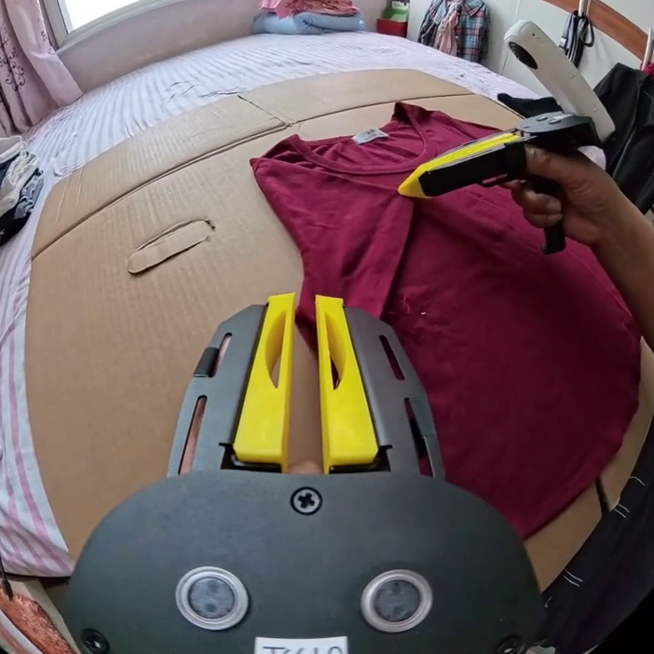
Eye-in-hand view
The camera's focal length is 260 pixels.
> Work out whether pixel (369, 252) or pixel (452, 469) is the more distant one.
pixel (369, 252)
> Work out how far pixel (154, 83) is from the camera's viewpoint. Measure in metres. Round it. Just the number.
0.81
> Which one is less deep in the scene, pixel (404, 307) or pixel (107, 218)?
pixel (404, 307)
> How much distance separates the camera from pixel (168, 361)? Measure in metres. Round it. Just the number.
0.26
> Depth reading at pixel (442, 201)? Measure in metres. Round it. Just the number.
0.37
